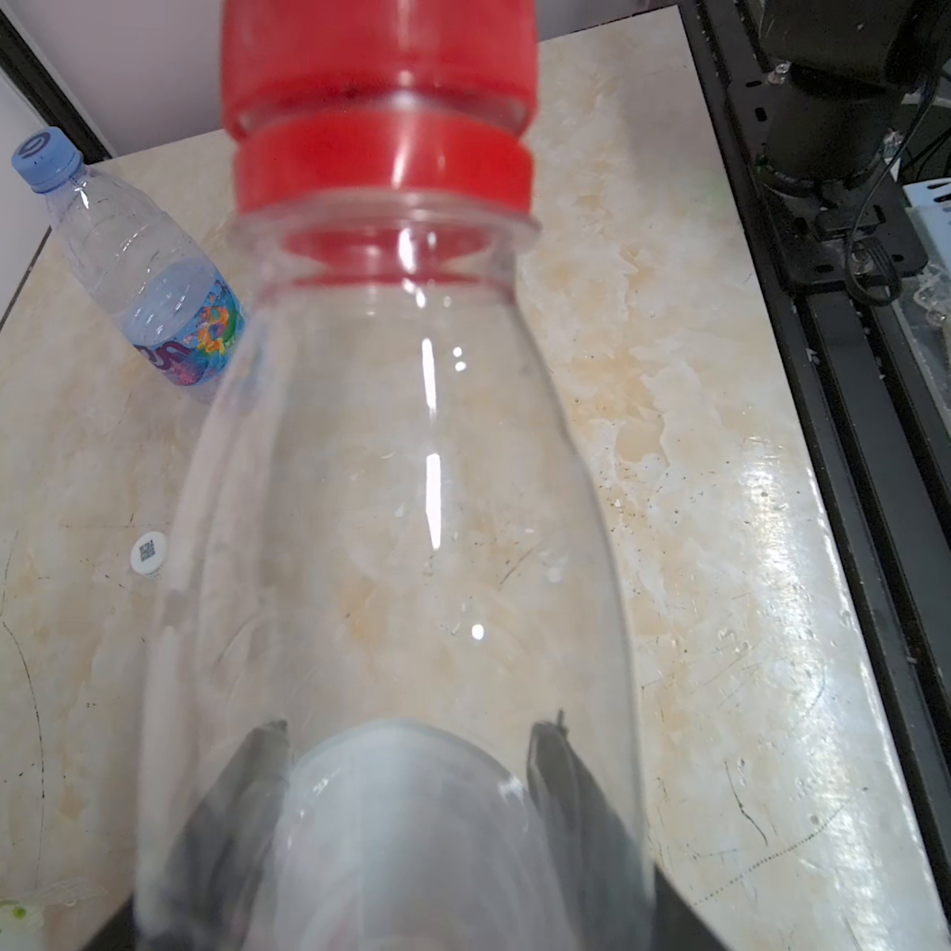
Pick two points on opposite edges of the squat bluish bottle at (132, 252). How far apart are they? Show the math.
Real span ≈ 6.8 cm
Opposite edges: (88, 291), (171, 219)
Apparent span = √((171 − 88)² + (291 − 219)²) = 110 px
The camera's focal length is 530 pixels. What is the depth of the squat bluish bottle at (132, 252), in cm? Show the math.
Distance = focal length × real span / apparent span = 530 × 6.8 / 110 = 32.8 cm
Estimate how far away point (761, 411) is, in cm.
30.8
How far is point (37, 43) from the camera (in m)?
0.64
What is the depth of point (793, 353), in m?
0.32
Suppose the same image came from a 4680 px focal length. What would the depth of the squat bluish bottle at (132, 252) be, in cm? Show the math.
Distance = focal length × real span / apparent span = 4680 × 6.8 / 110 = 289.3 cm
